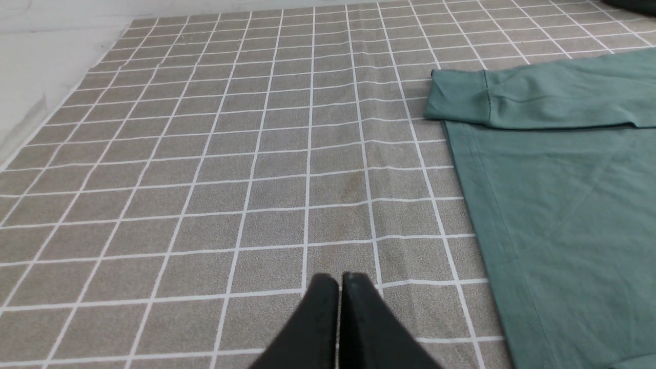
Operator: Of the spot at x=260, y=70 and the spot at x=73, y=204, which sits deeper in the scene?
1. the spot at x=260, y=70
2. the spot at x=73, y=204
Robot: 1
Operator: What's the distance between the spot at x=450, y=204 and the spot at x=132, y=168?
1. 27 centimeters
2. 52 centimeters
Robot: 1
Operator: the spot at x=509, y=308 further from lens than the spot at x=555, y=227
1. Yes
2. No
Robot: 2
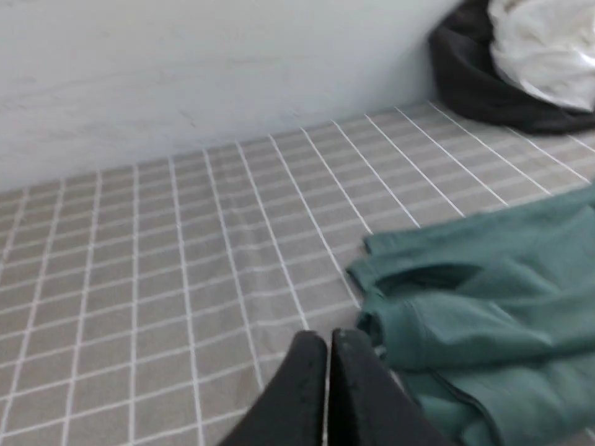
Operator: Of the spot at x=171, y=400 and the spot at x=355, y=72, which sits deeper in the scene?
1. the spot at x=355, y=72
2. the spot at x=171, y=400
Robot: 1
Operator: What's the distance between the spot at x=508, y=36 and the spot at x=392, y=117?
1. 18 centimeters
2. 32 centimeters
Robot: 1
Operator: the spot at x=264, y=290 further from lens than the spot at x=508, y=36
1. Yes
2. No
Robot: 2
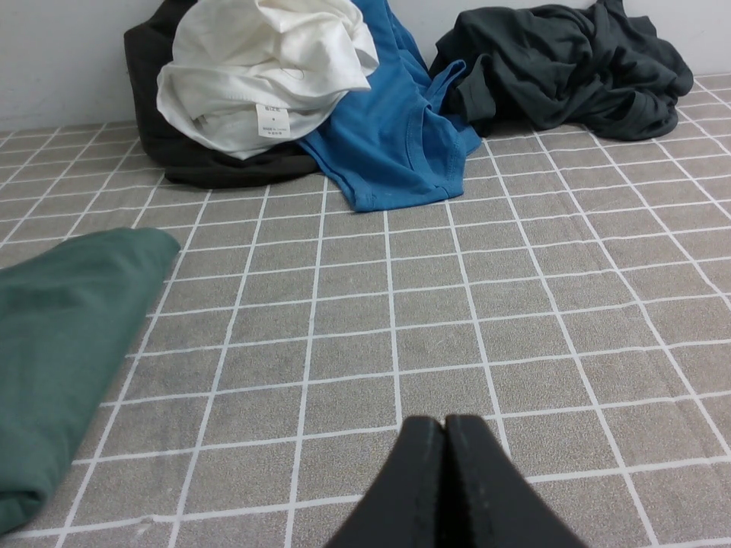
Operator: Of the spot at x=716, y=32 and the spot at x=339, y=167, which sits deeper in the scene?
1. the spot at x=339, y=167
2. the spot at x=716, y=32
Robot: 2
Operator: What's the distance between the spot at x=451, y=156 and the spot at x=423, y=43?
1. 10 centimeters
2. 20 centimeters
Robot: 2
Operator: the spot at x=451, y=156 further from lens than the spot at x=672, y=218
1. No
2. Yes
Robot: 2
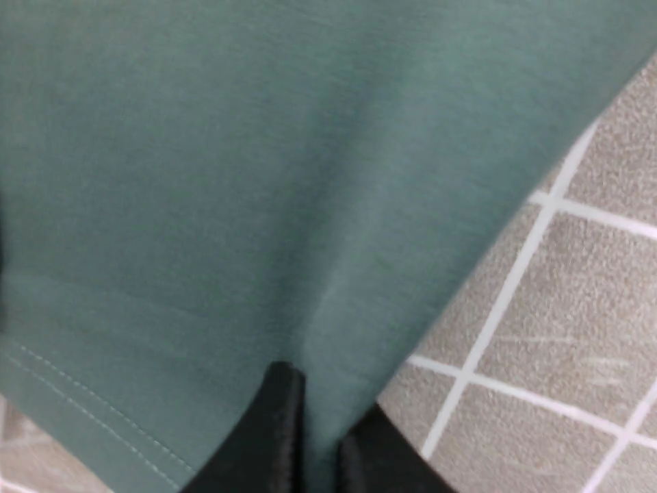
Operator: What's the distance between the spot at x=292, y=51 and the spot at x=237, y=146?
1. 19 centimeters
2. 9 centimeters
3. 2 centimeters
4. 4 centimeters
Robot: 3
